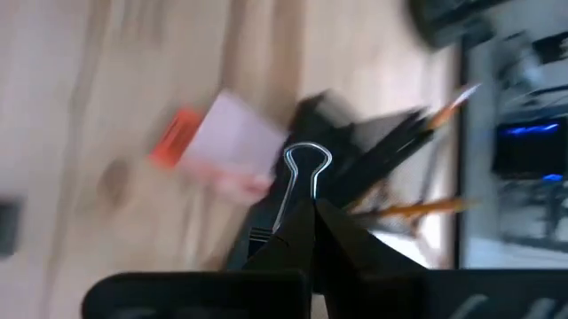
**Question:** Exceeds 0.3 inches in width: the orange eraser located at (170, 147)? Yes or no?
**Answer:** yes

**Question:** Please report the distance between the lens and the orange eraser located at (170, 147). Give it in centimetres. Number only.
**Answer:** 21.8

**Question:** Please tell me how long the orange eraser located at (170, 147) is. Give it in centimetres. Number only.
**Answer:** 4.8

